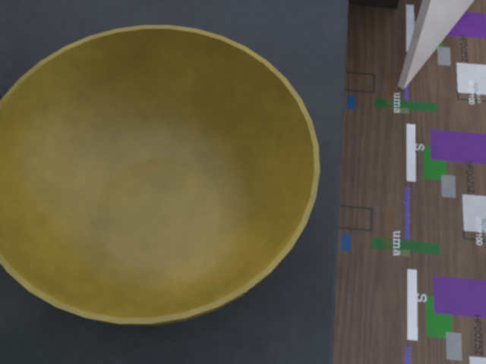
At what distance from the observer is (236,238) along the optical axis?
1.521 feet

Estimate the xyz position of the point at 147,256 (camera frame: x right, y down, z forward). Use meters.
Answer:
(-0.057, 0.044, 0.463)

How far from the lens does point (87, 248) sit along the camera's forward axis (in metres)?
0.463

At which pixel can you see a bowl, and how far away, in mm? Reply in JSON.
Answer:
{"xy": [152, 174], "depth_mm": 490}

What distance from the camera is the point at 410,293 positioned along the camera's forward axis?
4.328ft

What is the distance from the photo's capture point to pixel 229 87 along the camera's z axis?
48.0 centimetres

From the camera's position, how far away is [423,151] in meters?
1.456

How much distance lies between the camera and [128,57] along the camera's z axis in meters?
0.478

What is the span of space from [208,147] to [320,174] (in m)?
0.073

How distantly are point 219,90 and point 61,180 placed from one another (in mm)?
111

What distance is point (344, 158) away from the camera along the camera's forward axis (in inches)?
57.03

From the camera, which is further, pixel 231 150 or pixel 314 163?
pixel 231 150

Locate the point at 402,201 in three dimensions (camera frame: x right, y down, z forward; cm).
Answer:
(28.8, 3.5, 140.5)

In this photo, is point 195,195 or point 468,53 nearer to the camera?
point 195,195

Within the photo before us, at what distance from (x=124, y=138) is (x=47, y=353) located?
0.465 ft

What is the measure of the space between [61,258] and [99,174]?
65mm

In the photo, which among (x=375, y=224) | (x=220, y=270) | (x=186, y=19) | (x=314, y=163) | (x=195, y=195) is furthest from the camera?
(x=375, y=224)

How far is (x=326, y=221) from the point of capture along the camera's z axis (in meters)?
0.478
